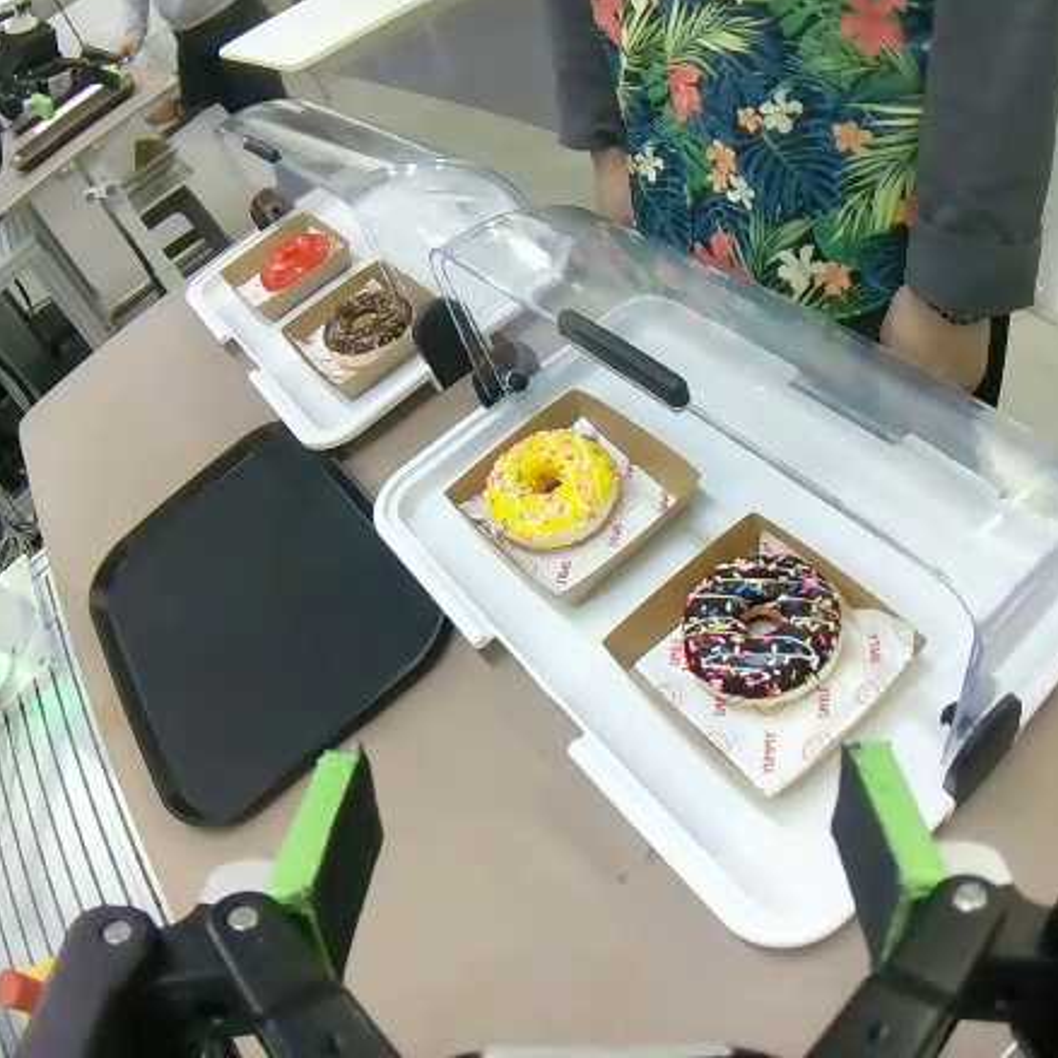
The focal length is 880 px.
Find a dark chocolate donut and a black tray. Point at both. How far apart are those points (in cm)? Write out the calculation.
Dark chocolate donut: pixel (741, 661), depth: about 46.2 cm
Black tray: pixel (259, 613), depth: about 66.2 cm
Offset in the image plane: about 33.4 cm
Depth offset = 66.2 - 46.2 = 20.0 cm
Straight-line distance = sqrt(offset in the image plane^2 + depth offset^2) = sqrt(33.4^2 + 20.0^2) = 38.9 cm
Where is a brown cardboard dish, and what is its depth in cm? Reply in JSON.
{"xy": [242, 273], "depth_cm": 98.9}
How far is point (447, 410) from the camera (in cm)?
72.8
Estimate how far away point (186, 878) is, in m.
0.53
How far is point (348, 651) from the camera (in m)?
0.60
